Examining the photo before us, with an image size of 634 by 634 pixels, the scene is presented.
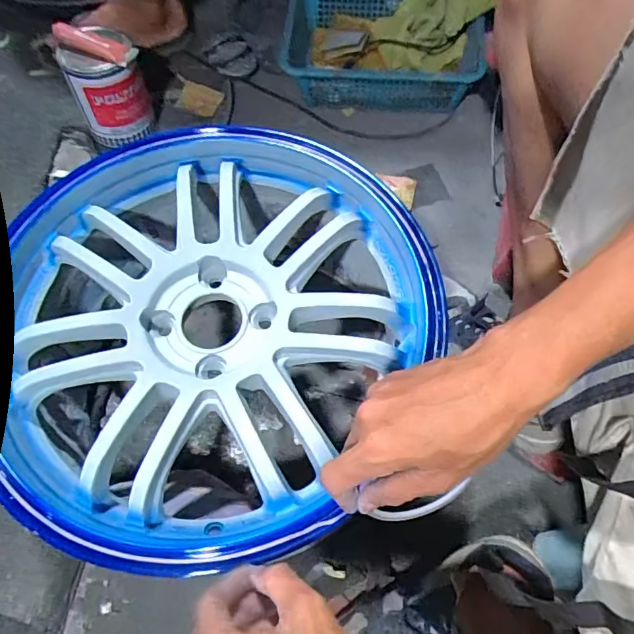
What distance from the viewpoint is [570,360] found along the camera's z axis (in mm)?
285

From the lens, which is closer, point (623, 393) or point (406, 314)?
point (623, 393)

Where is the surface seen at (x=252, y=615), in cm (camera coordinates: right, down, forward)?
(-4.4, 20.3, 33.9)

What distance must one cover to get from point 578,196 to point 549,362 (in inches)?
6.95

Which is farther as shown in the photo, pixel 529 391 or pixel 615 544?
pixel 615 544

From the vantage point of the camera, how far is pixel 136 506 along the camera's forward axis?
392 mm

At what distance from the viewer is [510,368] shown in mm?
295

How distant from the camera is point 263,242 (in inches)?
19.44

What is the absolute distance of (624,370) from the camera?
13.24 inches

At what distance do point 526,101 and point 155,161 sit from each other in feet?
1.183

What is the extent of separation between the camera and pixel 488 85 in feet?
2.435

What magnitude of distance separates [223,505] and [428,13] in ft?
2.403

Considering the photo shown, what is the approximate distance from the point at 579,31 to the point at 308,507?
418 mm

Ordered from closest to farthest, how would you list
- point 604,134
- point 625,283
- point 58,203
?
1. point 625,283
2. point 604,134
3. point 58,203

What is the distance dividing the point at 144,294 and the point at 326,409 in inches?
10.08

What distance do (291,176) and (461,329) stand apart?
0.862ft

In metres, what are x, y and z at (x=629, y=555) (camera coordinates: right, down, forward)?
(0.194, 0.148, 0.310)

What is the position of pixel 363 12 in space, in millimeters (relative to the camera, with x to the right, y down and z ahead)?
(75, -494, 808)

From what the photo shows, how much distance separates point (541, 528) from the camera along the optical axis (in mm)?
557

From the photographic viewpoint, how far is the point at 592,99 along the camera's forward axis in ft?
1.193

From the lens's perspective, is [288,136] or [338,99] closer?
[288,136]

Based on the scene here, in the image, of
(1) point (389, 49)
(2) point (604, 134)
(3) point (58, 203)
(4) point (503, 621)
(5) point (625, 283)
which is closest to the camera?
(5) point (625, 283)

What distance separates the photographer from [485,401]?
0.294 m
